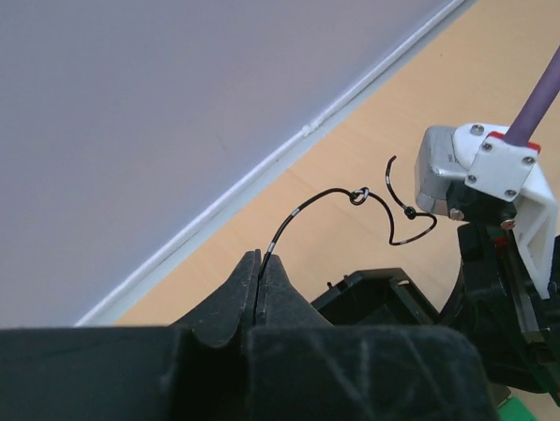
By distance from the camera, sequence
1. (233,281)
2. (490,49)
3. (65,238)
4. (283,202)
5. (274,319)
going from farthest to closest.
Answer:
1. (490,49)
2. (283,202)
3. (65,238)
4. (233,281)
5. (274,319)

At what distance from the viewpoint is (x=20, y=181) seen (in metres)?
0.30

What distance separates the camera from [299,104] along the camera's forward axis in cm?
46.5

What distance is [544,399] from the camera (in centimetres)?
26.8

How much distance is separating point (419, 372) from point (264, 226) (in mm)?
390

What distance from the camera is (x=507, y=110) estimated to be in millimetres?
411

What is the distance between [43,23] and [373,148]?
0.33 m

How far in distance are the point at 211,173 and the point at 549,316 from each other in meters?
0.35

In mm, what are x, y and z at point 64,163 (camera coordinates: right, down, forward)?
(-189, -42, 319)

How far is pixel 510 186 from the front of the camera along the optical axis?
0.474ft

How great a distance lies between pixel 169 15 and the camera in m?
0.31

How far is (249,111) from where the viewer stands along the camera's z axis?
16.53 inches

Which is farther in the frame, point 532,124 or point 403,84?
point 403,84

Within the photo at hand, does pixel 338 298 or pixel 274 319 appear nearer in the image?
pixel 274 319

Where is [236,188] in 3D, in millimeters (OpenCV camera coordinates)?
(-55, -28, 465)

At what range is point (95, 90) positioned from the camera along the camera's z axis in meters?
0.30

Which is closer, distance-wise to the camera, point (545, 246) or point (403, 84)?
point (545, 246)

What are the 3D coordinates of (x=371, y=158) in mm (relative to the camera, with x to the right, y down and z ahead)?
(107, -60, 429)

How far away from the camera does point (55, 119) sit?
29.6 cm

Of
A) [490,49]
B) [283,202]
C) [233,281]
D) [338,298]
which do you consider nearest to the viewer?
[233,281]

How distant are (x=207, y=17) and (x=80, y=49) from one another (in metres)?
0.11

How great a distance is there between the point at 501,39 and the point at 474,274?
425 mm

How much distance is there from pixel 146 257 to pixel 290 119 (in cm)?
24.7
